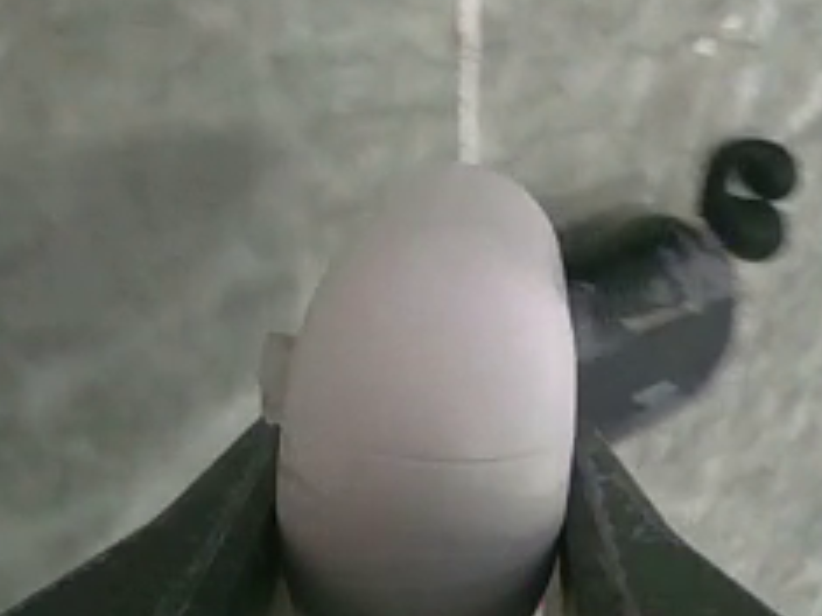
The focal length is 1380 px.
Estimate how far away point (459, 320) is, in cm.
10.9
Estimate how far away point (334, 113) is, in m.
0.21
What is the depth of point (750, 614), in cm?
9.2
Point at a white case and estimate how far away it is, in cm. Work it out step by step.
Location: (428, 379)
Edges: (278, 430), (575, 430)
Size in the image = 575 − 278 = 297 px
Real size ≈ 2.4 cm
Depth = focal length × real size ÷ size in the image = 1380 × 2.4 ÷ 297 = 11.2 cm
